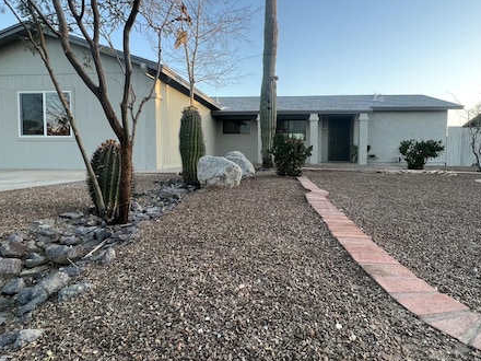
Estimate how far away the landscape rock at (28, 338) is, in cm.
133.6
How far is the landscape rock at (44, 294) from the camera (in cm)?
176.1
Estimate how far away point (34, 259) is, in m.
2.350
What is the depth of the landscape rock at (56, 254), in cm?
245.3
